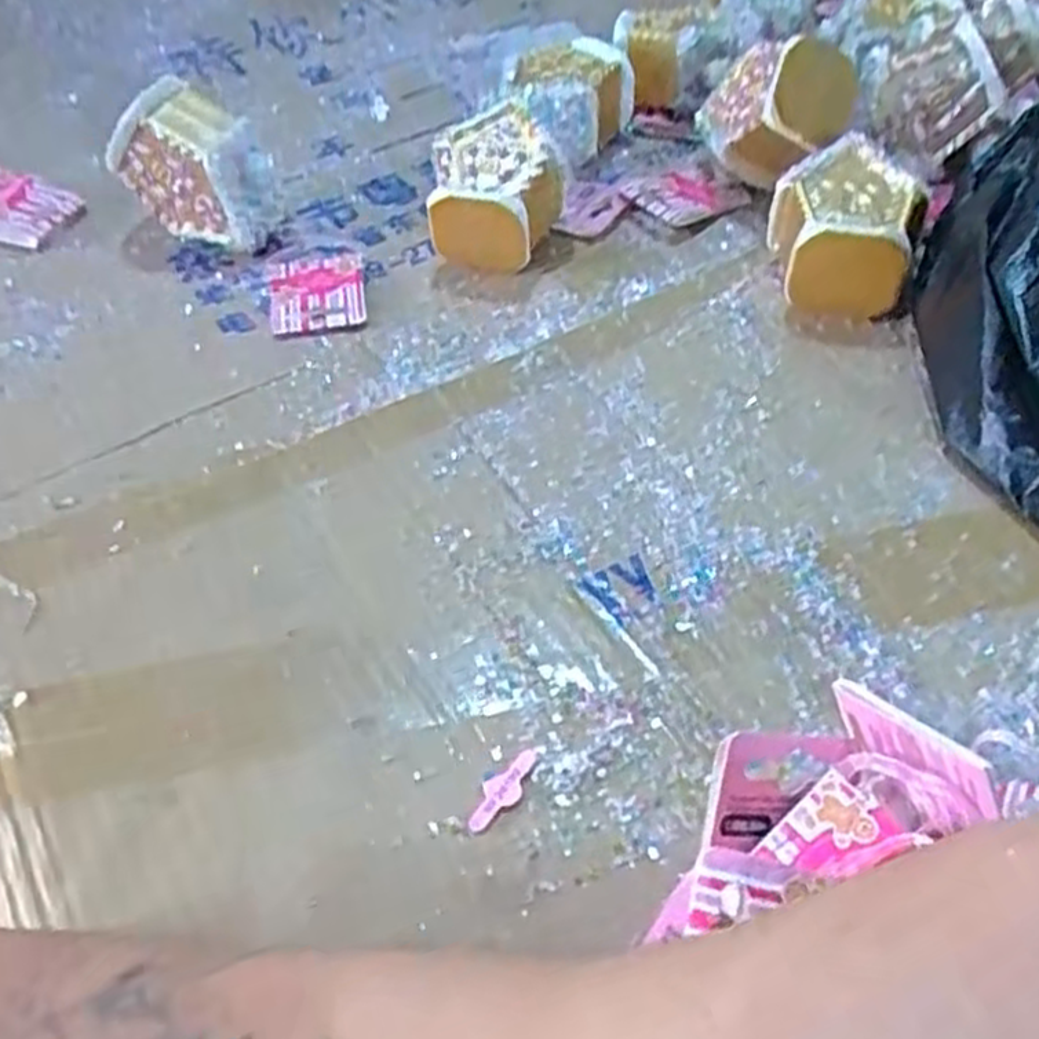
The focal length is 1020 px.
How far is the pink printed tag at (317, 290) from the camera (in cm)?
51.1
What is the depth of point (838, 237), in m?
0.457
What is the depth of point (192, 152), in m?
0.507
